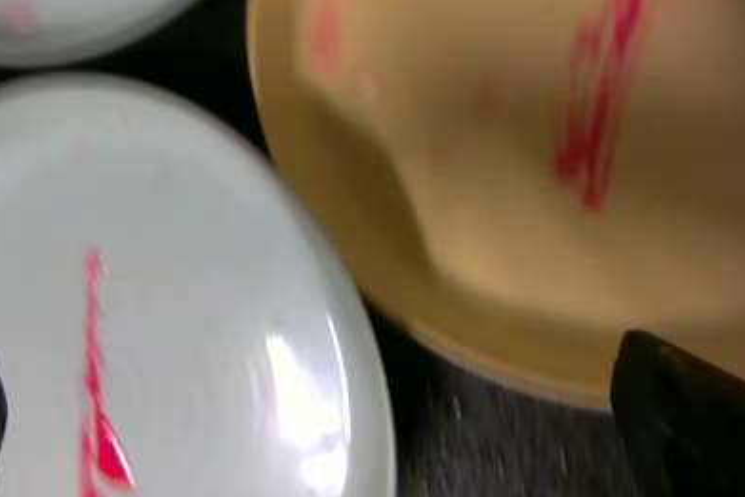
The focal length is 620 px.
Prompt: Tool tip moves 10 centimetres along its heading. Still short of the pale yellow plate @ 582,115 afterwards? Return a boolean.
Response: false

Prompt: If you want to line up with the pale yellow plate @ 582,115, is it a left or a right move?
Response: right

